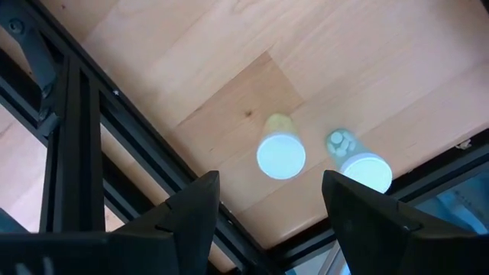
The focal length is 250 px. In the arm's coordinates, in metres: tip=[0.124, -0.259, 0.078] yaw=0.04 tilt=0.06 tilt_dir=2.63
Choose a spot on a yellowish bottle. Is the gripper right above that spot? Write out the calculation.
Yellowish bottle: at (280, 151)
Going straight down, the gripper lands at: (268, 159)
Offset right in the picture ≈ 0.006 m
Offset up in the picture ≈ 0.004 m
Picture right, in the arm's axes = (cos(yaw), sin(yaw)) = (cos(0.04), sin(0.04)) = (0.999, 0.040)
Picture up, in the arm's axes = (-sin(yaw), cos(yaw)) = (-0.040, 0.999)
Move = offset right * picture right + offset up * picture up = 0.006 * (0.999, 0.040) + 0.004 * (-0.040, 0.999) = (0.006, 0.004) m
Goal = tip + move = (0.124, -0.259) + (0.006, 0.004) = (0.130, -0.255) m
Distance to move = sqrt(0.006^2 + 0.004^2) = 0.007 m
Lined up (within 0.02 m)? 0.007 < 0.02, so yes
